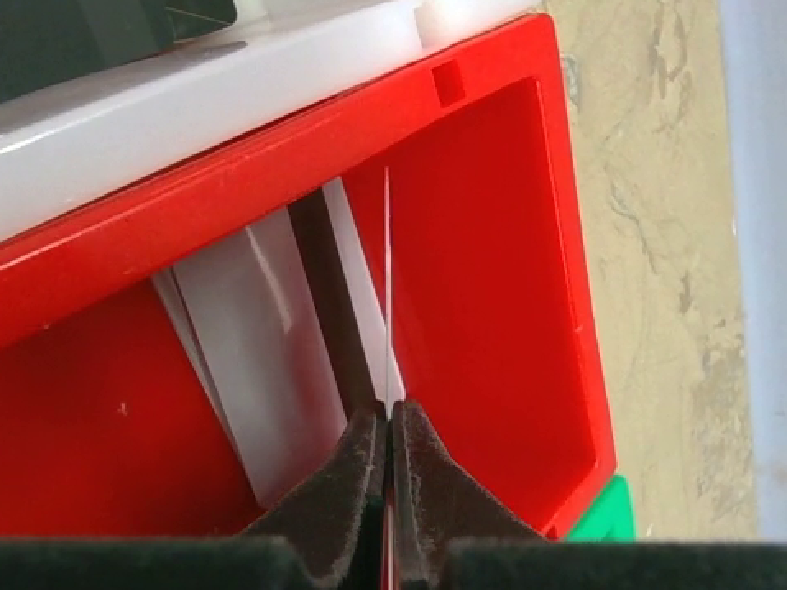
- Suppose a tracker confused the two and placed the silver-grey card seen at [253, 344] at the thin card seen at [388, 303]'s location. In the image, is its error toward the right or left?
= right
- Would the centre of the photo get closer to the white bin seen at [97, 147] if the white bin seen at [97, 147] were nudged slightly leftward?
= no
- Does the left side of the frame lie nearer to the silver-grey card seen at [253, 344] than the right side does?
= yes
- With columns numbered from the right edge, is the column shift that would bring the white bin seen at [97, 147] to the centre negative or positive?
= negative
